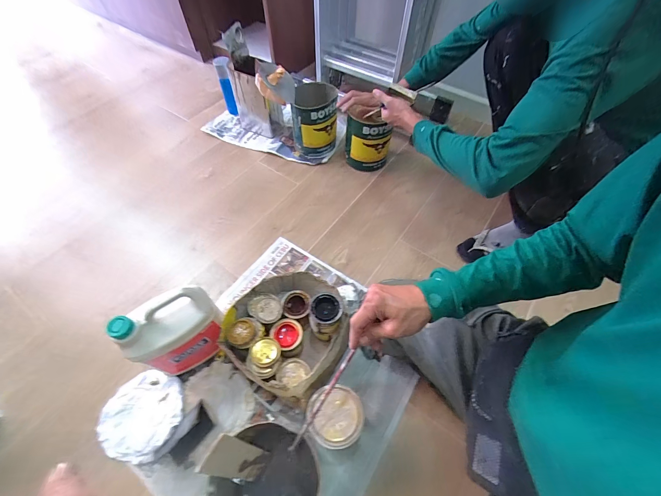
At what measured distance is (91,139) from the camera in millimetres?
1191

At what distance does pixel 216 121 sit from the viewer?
127.5 centimetres

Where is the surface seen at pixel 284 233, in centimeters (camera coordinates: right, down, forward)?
(-14.5, -4.6, 94.4)

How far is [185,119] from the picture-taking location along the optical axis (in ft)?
4.208

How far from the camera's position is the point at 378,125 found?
95.4cm

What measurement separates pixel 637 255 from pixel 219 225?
3.105 ft

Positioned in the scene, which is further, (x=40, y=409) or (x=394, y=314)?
(x=40, y=409)

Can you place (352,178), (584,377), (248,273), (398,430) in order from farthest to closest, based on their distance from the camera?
(352,178), (248,273), (398,430), (584,377)

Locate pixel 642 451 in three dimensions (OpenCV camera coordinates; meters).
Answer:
(0.216, 0.141, 0.206)

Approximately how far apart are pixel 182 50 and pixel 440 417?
193.4 centimetres

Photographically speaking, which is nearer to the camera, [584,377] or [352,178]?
[584,377]

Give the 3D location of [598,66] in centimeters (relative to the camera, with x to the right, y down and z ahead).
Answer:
(40.8, -27.6, 45.3)

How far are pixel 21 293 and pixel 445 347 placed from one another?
112.3 cm

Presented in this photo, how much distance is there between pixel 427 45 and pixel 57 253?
1.522 m

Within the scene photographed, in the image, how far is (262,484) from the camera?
1.960 feet

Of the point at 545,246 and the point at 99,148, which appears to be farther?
the point at 99,148

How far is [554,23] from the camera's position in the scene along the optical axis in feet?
2.395

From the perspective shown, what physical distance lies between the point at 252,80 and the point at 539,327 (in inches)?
43.27

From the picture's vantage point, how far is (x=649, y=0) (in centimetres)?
40.8

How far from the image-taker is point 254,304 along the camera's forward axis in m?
0.717

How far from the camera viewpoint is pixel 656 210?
0.243 metres

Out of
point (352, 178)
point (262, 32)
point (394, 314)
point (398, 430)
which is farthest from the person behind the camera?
point (262, 32)

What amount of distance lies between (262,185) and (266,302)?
0.512m
